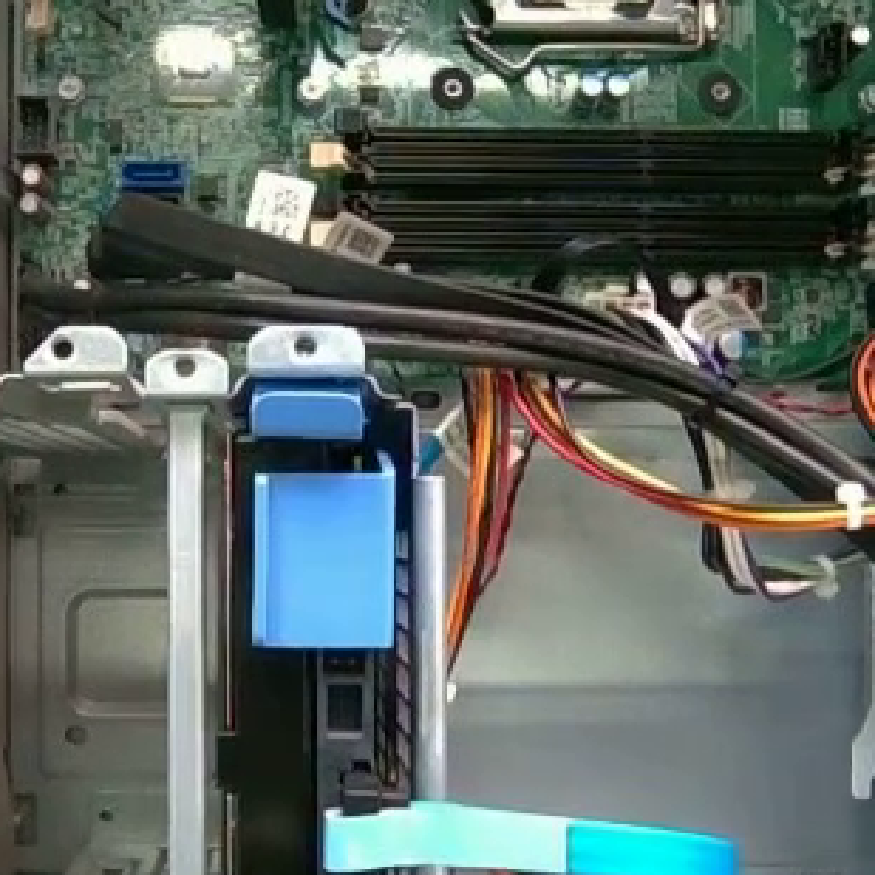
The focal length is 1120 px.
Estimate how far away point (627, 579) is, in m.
0.33
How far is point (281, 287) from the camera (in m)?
0.24
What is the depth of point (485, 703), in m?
0.32
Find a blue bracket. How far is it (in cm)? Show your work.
Pixel: (426, 831)
Opposite edges: (323, 833), (739, 855)
Span in the image = √((739 − 323)² + (855 − 833)²) = 417 px
Real span ≈ 6.5 cm
Depth = focal length × real span ÷ span in the image = 1120 × 6.5 ÷ 417 = 17.5 cm
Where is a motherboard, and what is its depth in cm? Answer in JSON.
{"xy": [494, 43], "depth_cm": 31.0}
